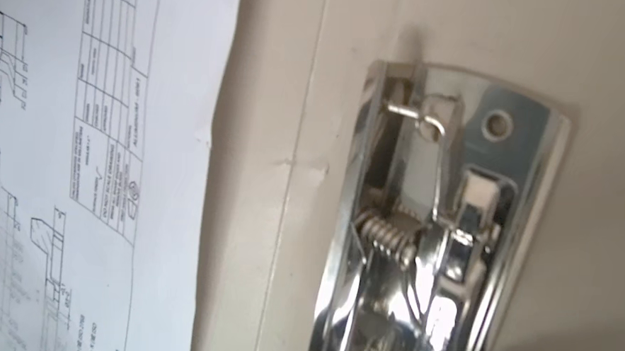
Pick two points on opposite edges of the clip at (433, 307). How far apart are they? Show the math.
Actual span: about 3.9 cm
Edge pixels: (320, 282), (496, 322)
Span in pixels = sqrt((496 - 320)^2 + (322 - 282)^2) = 180 px
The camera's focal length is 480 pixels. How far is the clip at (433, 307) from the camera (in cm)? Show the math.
Distance from the camera = focal length * actual span / span in pixels = 480 * 3.9 / 180 = 10.4 cm
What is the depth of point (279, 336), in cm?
12.9
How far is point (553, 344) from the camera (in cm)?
9.6
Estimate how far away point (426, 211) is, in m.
0.101
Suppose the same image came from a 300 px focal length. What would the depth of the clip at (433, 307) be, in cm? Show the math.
Distance from the camera = focal length * actual span / span in pixels = 300 * 3.9 / 180 = 6.5 cm
